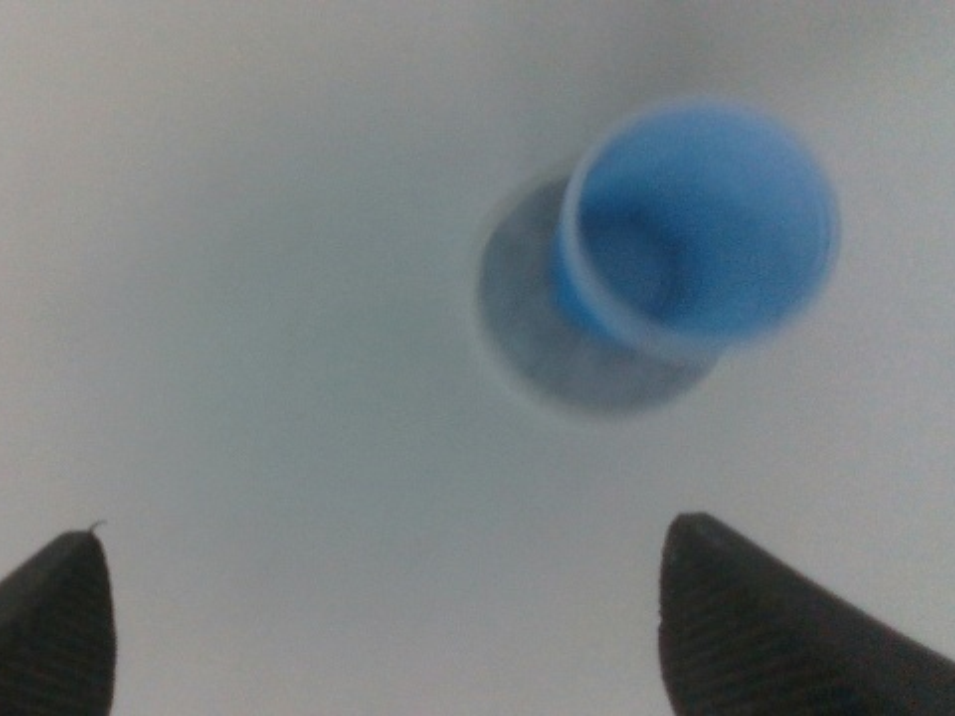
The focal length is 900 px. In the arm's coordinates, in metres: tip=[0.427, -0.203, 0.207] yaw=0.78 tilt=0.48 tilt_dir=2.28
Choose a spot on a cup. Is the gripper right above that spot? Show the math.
Cup: at (683, 275)
Going straight down, the gripper lands at: (361, 496)
Offset right in the picture ≈ 0.111 m
Offset up in the picture ≈ 0.070 m
Picture right, in the arm's axes = (cos(yaw), sin(yaw)) = (cos(0.78), sin(0.78)) = (0.711, 0.703)
Picture up, in the arm's axes = (-sin(yaw), cos(yaw)) = (-0.703, 0.711)
Move = offset right · picture right + offset up · picture up = 0.111 · (0.711, 0.703) + 0.070 · (-0.703, 0.711) = (0.030, 0.128) m
New position = tip + move = (0.427, -0.203) + (0.030, 0.128) = (0.457, -0.075) m
Length of the move = √(0.030² + 0.128²) = 0.131 m
Lined up (within 0.02 m)? 0.131 ≥ 0.02, so no
